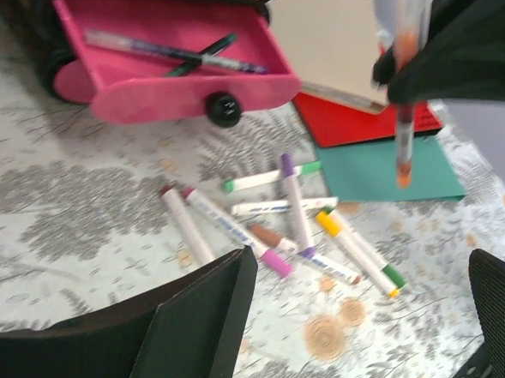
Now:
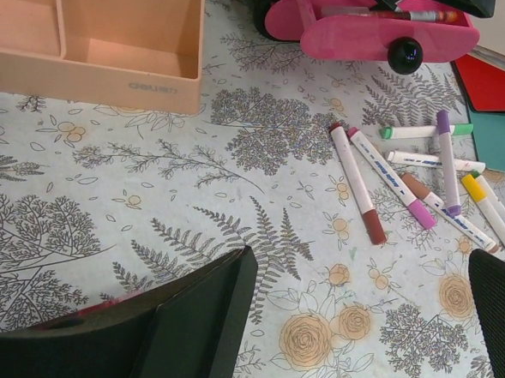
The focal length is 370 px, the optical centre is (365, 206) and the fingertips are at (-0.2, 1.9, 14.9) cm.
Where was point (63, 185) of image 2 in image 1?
out of view
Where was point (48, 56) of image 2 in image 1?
out of view
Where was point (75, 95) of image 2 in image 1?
out of view
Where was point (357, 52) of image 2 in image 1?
[169, 112]
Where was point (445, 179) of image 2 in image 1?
[296, 222]
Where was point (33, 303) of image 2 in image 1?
out of view
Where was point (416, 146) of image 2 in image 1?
[263, 193]
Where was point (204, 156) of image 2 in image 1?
out of view
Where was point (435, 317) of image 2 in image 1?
[304, 366]
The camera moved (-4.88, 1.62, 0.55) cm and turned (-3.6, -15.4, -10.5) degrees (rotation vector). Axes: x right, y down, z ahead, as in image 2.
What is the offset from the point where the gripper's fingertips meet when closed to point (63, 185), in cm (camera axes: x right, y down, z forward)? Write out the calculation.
Match in image 1: out of view, so can't triangulate
Estimated depth ≈ 24.7 cm
Right of the camera ≈ -20.4 cm
Down from the camera ≈ -1.4 cm
Offset = (right, down, depth) − fingertips = (-20.4, -1.4, 24.7) − (-0.2, 1.9, 14.9) = (-20.2, -3.3, 9.8) cm
Between the fingers? no
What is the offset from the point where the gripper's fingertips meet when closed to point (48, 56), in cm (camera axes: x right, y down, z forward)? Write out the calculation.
Match in image 1: out of view, so can't triangulate
Estimated depth ≈ 23.4 cm
Right of the camera ≈ -20.3 cm
Down from the camera ≈ -9.6 cm
Offset = (right, down, depth) − fingertips = (-20.3, -9.6, 23.4) − (-0.2, 1.9, 14.9) = (-20.1, -11.5, 8.5) cm
Between the fingers? no
